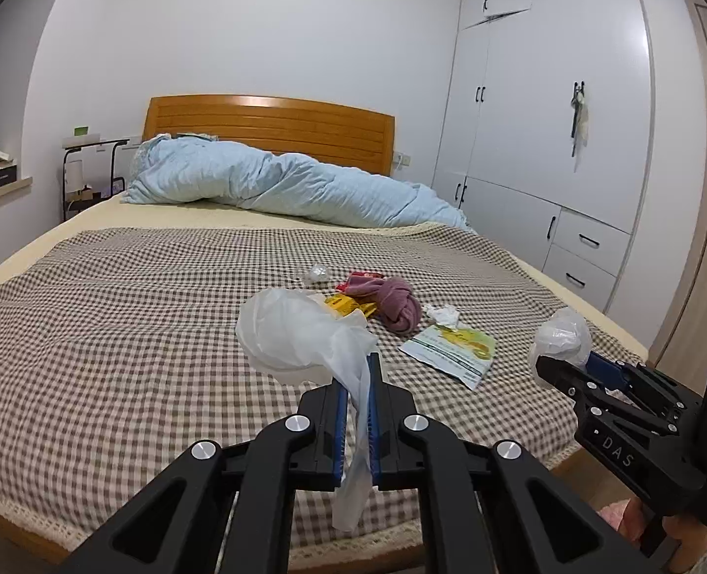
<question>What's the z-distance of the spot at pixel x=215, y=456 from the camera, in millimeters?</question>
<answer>I'd estimate 61 mm.</answer>
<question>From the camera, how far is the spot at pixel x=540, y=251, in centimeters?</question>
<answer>About 139.8 cm from the camera.</answer>
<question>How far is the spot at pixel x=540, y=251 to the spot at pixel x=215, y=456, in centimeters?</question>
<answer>Straight line: 170.5 cm.</answer>
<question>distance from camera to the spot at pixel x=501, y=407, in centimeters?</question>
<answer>Roughly 33.0 cm.</answer>
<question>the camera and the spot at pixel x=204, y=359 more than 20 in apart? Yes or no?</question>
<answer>No.</answer>
